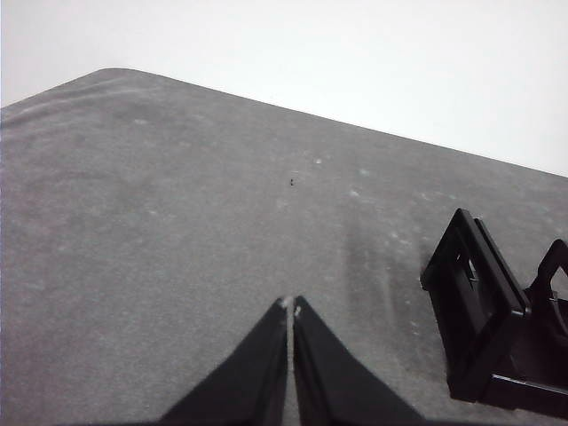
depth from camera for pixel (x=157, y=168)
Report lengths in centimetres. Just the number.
43.0

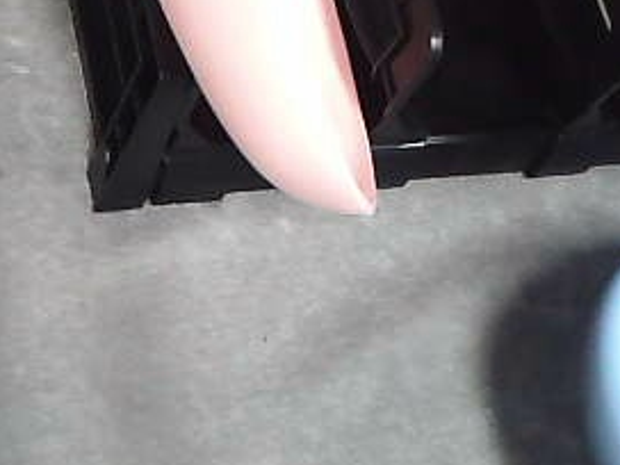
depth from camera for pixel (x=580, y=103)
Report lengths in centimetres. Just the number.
35.9

